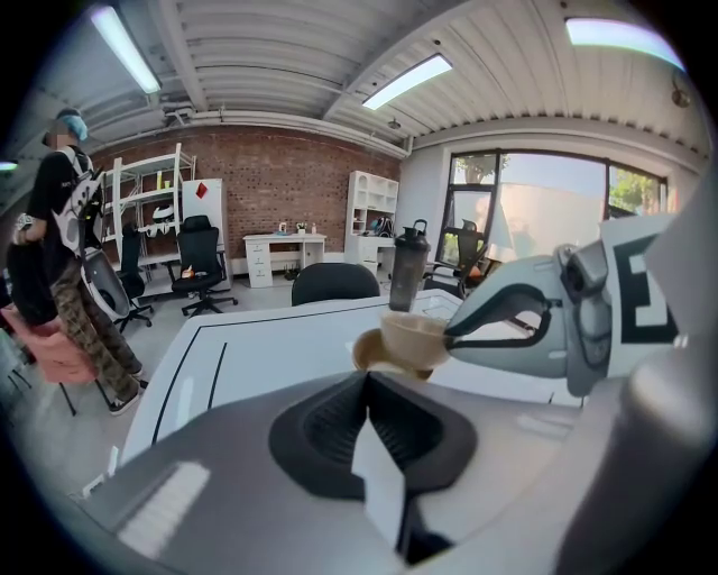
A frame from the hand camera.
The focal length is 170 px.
The spot at pixel [399, 334] sits 17 centimetres from the camera.
Relative to the camera, the raised bowl at [414, 343] sits at a depth of 17 centimetres.
In camera coordinates, the resting bowl at [362, 352] has a depth of 25 centimetres.
Of the spot at pixel [242, 362] and the spot at pixel [350, 213], the one with the larger depth is the spot at pixel [350, 213].
Looking through the camera, the spot at pixel [307, 161] is about 247 centimetres away.
From the spot at pixel [399, 334] to the spot at pixel [467, 185] it is 355 centimetres.
